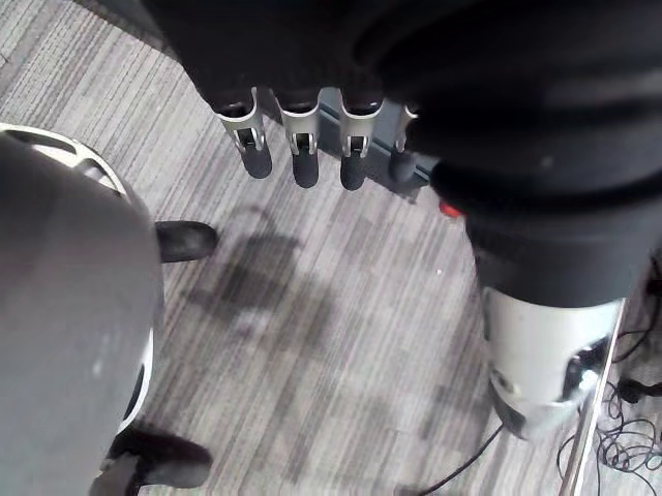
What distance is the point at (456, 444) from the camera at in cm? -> 70.6 cm
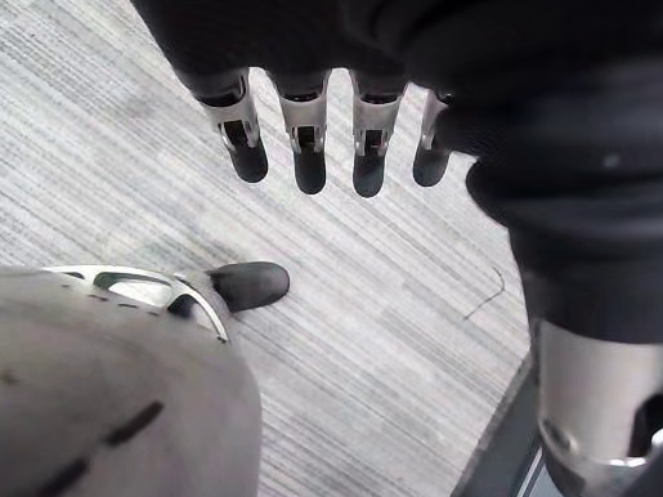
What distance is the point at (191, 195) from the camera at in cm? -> 57.4 cm
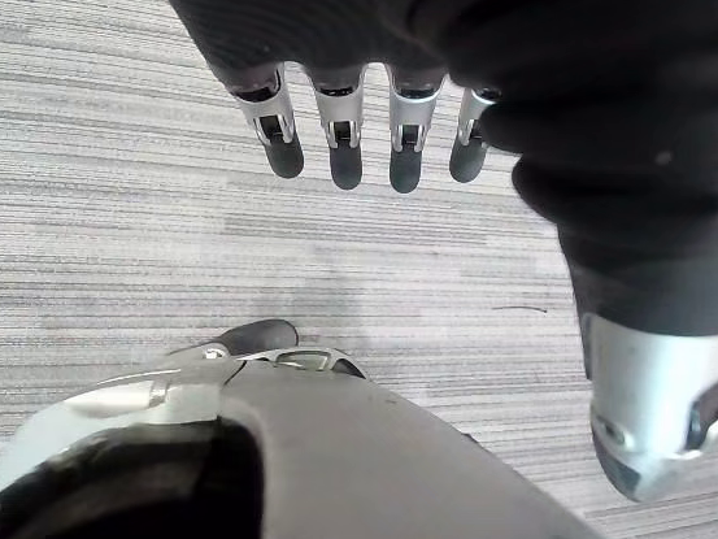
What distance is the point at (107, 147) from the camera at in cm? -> 55.4 cm
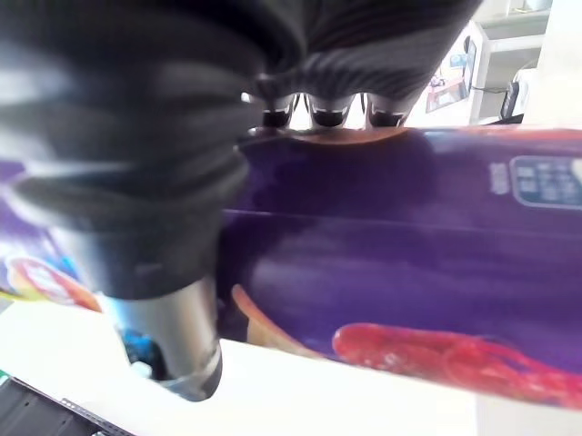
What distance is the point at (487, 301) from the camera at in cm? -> 6.7 cm
